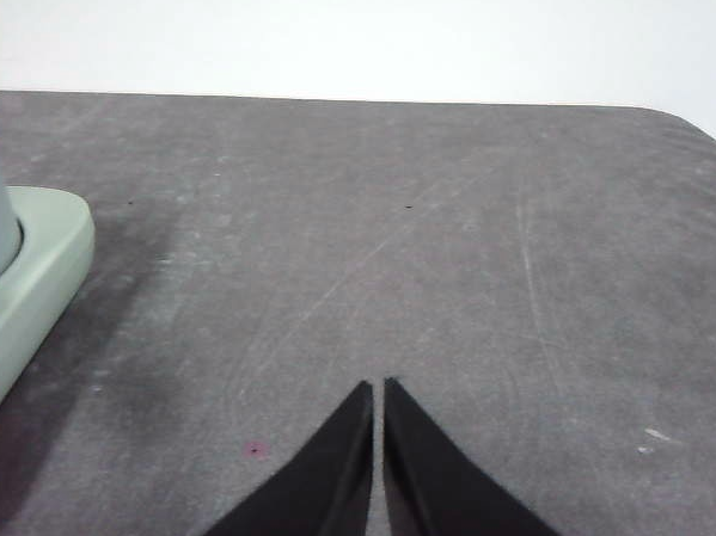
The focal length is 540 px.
Does the spot at (554, 227) lie beyond 40 inches of the camera? Return JSON. Answer: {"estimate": false}
Tell me the distance from the camera to the spot at (574, 390). Give it in inches. Return JSON. Answer: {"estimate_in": 11.1}
From this vantage point, how far off is the spot at (283, 61) (inches)? Return JSON. Answer: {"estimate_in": 25.9}
Range to the spot at (565, 356) (inches)? Return JSON. Answer: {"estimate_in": 12.0}
